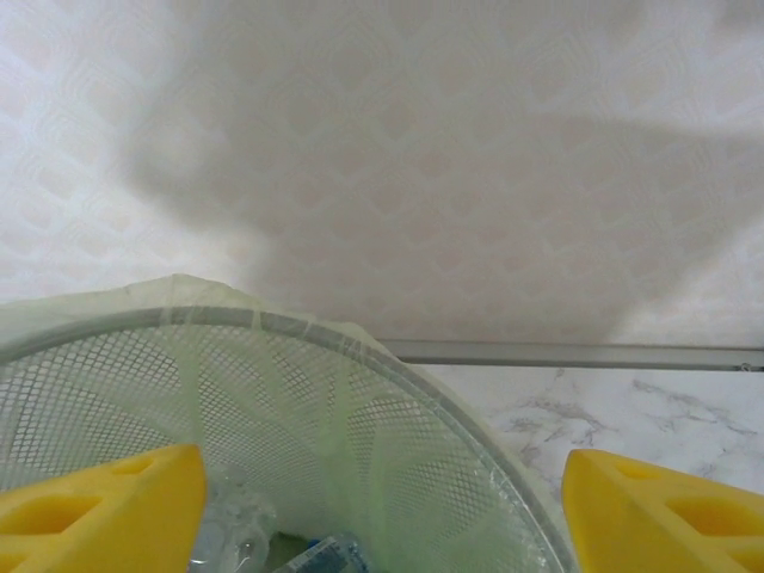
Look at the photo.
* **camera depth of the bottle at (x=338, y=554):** 34.7 centimeters
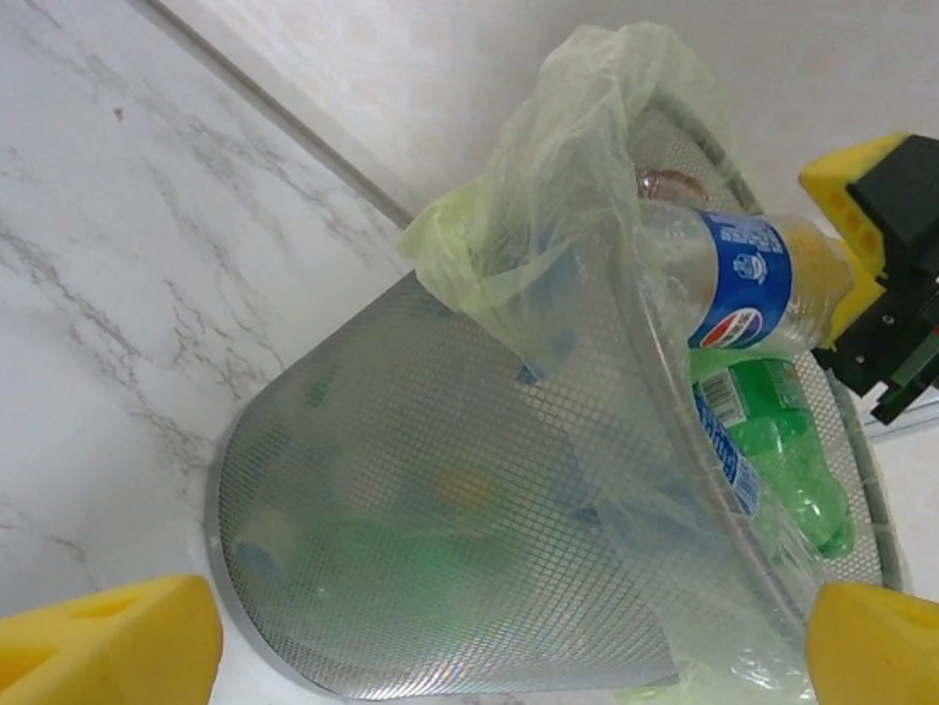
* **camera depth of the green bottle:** 33.3 centimeters
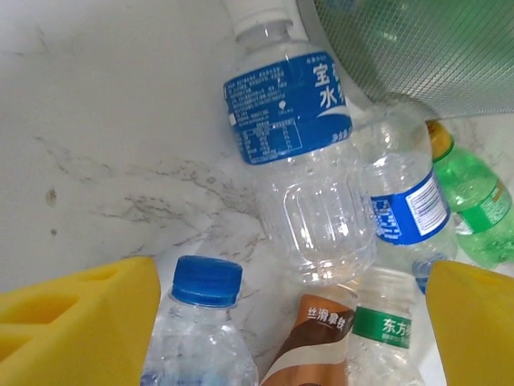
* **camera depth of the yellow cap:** 26.7 centimeters
